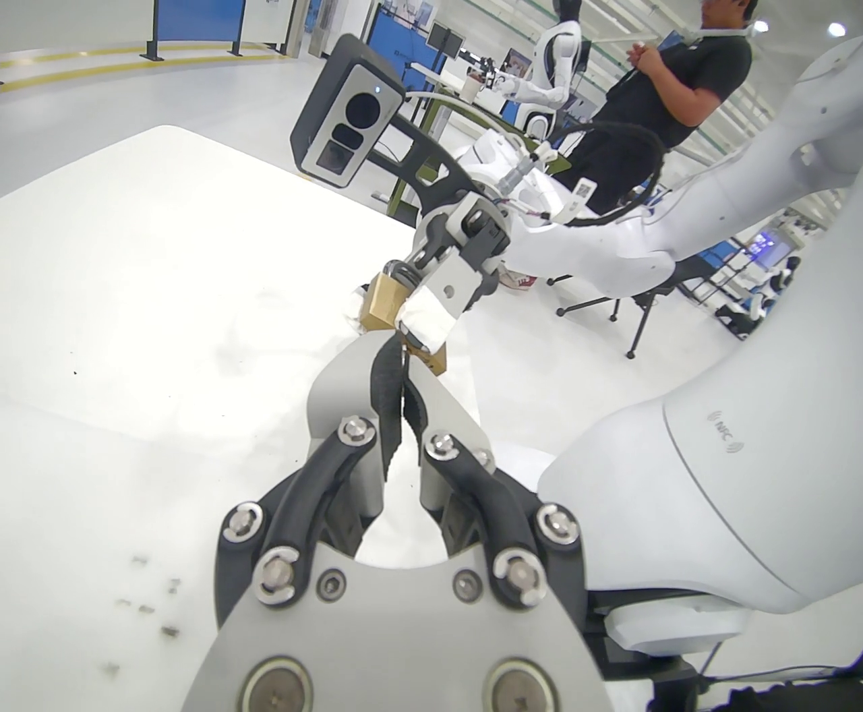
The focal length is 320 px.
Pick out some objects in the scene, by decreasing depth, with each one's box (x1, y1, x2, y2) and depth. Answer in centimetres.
blue partition panel: [367, 9, 437, 91]; 432.6 cm
computer monitor: [427, 22, 464, 59]; 343.0 cm

